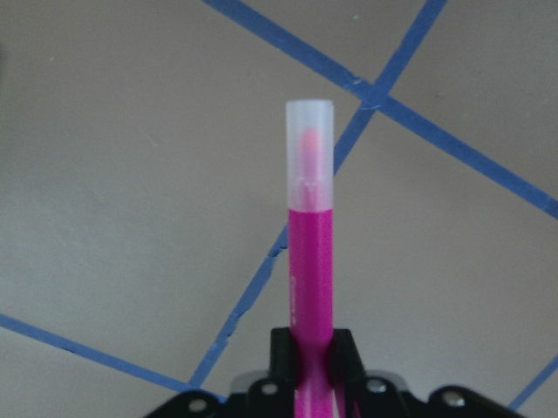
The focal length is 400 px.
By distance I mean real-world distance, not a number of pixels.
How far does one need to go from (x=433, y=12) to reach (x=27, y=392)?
356 mm

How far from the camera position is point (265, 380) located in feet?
0.383

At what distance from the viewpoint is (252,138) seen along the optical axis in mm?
230

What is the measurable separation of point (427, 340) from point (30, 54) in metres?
0.303

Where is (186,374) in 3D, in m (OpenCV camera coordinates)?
(-0.069, 0.119, 0.285)

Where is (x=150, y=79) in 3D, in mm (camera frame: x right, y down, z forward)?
(-71, -68, 215)

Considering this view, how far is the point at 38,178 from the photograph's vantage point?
0.752 ft

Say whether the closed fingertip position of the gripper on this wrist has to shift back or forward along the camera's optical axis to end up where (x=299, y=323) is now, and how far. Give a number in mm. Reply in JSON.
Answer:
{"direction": "back", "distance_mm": 22}

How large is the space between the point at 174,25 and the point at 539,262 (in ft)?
0.890

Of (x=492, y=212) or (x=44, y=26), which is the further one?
(x=492, y=212)

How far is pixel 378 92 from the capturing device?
225 mm

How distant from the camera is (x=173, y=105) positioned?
22.0 cm

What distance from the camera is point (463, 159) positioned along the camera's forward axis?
243 mm

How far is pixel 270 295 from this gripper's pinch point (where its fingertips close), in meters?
0.109

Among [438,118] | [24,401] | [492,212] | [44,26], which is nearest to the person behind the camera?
[44,26]

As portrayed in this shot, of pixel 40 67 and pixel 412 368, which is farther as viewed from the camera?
pixel 412 368

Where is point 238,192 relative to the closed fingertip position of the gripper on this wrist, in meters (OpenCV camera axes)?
(-0.038, -0.068, 0.081)

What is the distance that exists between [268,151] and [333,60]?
6.1 centimetres

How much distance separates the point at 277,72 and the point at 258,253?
11.0 cm

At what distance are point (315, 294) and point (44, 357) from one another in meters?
0.233

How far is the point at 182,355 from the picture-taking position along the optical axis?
10.98 inches

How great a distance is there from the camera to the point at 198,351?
0.914 ft

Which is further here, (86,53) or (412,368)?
(412,368)

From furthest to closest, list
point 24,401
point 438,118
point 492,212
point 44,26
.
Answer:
point 24,401, point 492,212, point 438,118, point 44,26

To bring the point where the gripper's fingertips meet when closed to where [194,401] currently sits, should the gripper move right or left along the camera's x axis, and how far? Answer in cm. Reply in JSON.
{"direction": "left", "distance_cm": 3.4}

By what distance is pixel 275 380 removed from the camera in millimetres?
119

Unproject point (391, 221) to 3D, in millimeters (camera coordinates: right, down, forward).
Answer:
(68, 10, 254)
